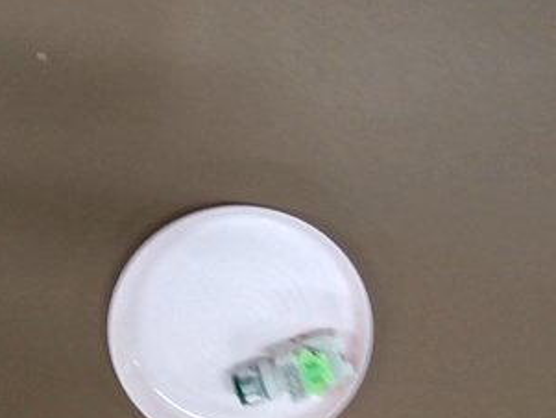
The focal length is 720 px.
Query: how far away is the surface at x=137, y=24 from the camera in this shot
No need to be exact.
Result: ~47 cm.
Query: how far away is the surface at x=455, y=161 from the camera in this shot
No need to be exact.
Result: ~51 cm.
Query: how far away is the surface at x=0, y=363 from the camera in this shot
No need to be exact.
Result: ~51 cm.
